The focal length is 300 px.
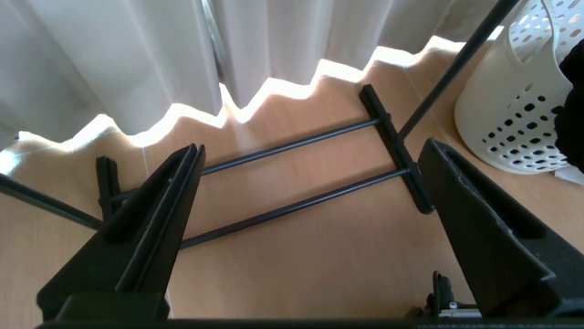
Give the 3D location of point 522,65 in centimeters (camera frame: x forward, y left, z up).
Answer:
(60.0, -47.4, 20.1)

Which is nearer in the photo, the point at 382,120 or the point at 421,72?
the point at 382,120

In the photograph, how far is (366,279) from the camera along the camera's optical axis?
2.289ft

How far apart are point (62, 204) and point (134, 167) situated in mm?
267

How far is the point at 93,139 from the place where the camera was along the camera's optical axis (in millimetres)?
812

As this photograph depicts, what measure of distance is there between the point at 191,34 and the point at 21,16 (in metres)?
0.27

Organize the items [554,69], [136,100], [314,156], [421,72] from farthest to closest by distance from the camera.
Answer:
[421,72], [314,156], [136,100], [554,69]

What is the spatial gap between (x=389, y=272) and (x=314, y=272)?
179 millimetres

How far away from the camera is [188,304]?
0.66 m

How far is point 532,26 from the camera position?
0.61 m

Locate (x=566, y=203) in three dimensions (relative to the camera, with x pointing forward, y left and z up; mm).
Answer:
(800, -752, -106)

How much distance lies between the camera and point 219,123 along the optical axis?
0.86 metres

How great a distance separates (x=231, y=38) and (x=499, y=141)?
692mm

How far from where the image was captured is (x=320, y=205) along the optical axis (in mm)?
769

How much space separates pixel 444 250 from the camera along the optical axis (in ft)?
2.40

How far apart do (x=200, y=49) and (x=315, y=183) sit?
16.62 inches

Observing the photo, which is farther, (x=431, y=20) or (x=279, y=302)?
(x=431, y=20)

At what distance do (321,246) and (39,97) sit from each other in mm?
717

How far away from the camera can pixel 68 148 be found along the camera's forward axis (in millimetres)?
797

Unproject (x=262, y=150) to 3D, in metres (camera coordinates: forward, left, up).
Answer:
(0.830, 0.075, 0.039)

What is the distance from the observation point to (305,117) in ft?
2.89

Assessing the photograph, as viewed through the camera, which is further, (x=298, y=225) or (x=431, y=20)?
(x=431, y=20)

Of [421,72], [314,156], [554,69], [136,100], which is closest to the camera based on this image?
[554,69]
